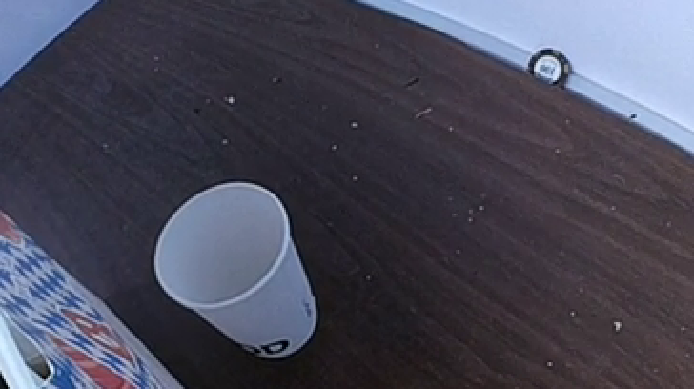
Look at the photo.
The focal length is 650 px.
the cup at pixel [229, 262] aperture needed	3.2 inches
the cup at pixel [229, 262] long side	4.5 inches
